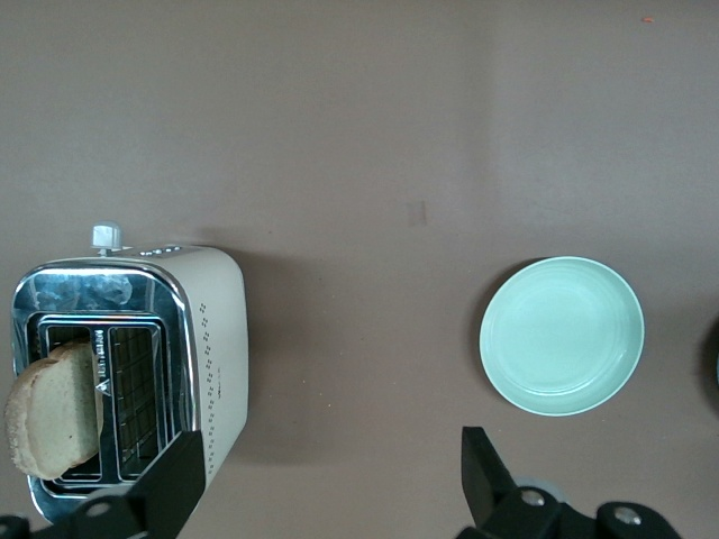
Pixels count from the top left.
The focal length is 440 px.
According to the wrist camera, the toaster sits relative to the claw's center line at 1.7 cm up.
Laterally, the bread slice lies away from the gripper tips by 24.0 cm to the left.
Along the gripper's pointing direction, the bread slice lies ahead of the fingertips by 17.6 cm.
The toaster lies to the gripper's left.
